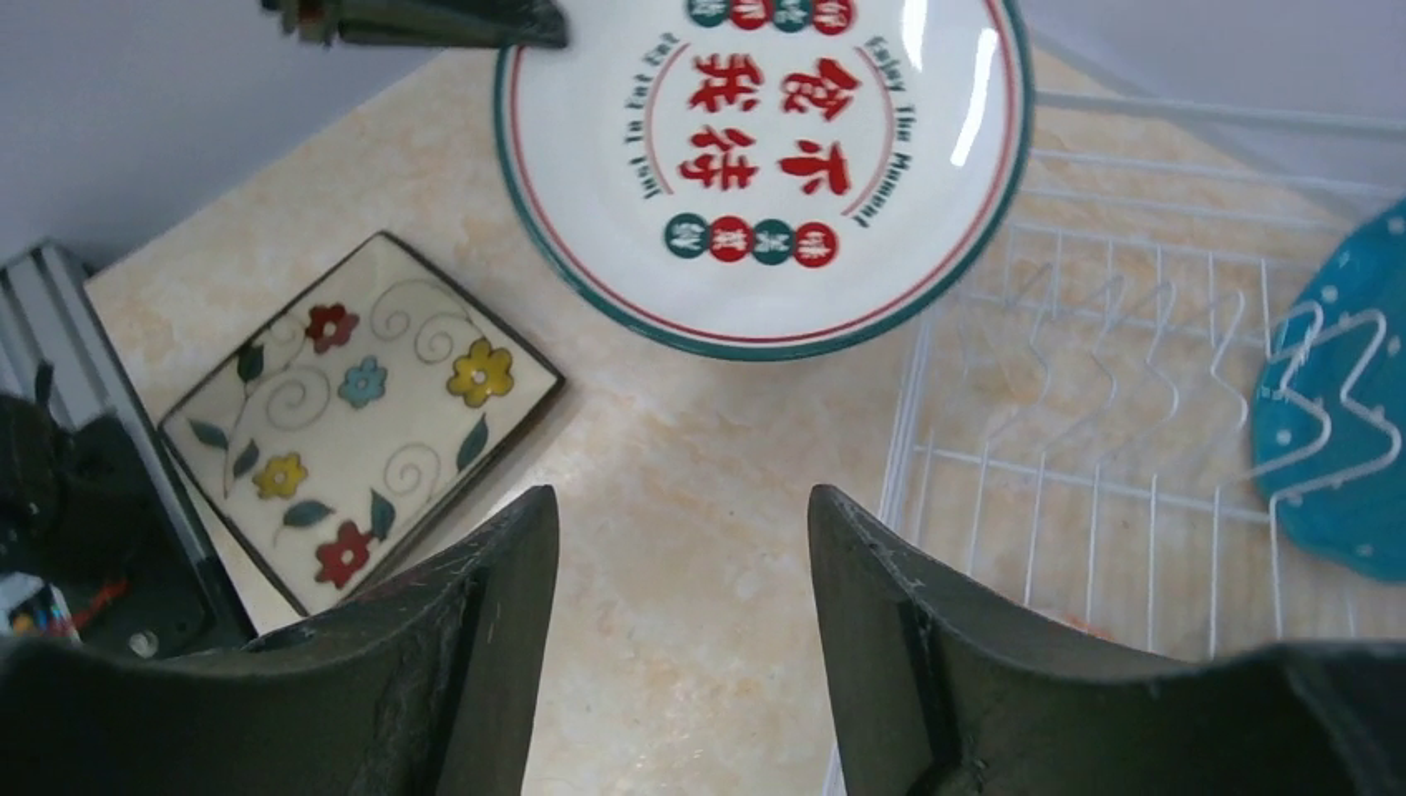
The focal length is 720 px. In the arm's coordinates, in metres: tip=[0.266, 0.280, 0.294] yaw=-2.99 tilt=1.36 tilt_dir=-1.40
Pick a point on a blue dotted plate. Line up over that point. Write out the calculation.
Blue dotted plate: pixel (1330, 398)
Going straight down, the gripper lands at: (741, 679)
Offset right in the image ~ 0.314 m
Offset up in the image ~ 0.124 m
Image right, in the arm's axes = (cos(yaw), sin(yaw)) = (cos(-2.99), sin(-2.99)) = (-0.989, -0.151)
Image up, in the arm's axes = (-sin(yaw), cos(yaw)) = (0.151, -0.989)
Move = offset right * image right + offset up * image up = 0.314 * (-0.989, -0.151) + 0.124 * (0.151, -0.989) = (-0.292, -0.170) m
Target = tip + move = (0.266, 0.280) + (-0.292, -0.170) = (-0.026, 0.110) m
Length of the move = sqrt((-0.292)**2 + (-0.170)**2) = 0.338 m
Lined up before moving (within 0.02 m)? 0.338 >= 0.02, so no
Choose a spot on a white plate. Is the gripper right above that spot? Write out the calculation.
White plate: pixel (753, 252)
Going straight down, the gripper lands at: (741, 679)
Offset right in the image ~ 0.017 m
Offset up in the image ~ 0.127 m
Image right, in the arm's axes = (cos(yaw), sin(yaw)) = (cos(-2.99), sin(-2.99)) = (-0.989, -0.151)
Image up, in the arm's axes = (-sin(yaw), cos(yaw)) = (0.151, -0.989)
Move = offset right * image right + offset up * image up = 0.017 * (-0.989, -0.151) + 0.127 * (0.151, -0.989) = (0.002, -0.128) m
Target = tip + move = (0.266, 0.280) + (0.002, -0.128) = (0.268, 0.152) m
Length of the move = sqrt(0.002**2 + (-0.128)**2) = 0.128 m
Lined up (within 0.02 m)? 0.128 >= 0.02, so no
